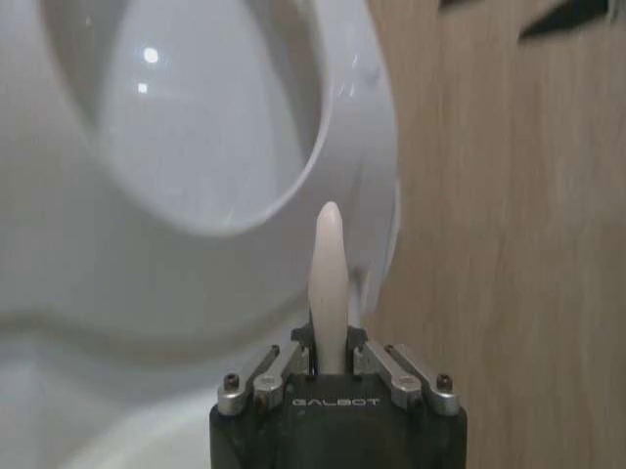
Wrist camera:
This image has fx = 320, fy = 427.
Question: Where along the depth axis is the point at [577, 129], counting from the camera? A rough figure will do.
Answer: 565mm

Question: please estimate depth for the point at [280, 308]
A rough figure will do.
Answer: 239mm

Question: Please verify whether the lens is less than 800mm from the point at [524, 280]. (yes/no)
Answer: yes

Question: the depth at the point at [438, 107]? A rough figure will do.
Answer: 665mm

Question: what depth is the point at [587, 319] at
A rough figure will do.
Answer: 558mm

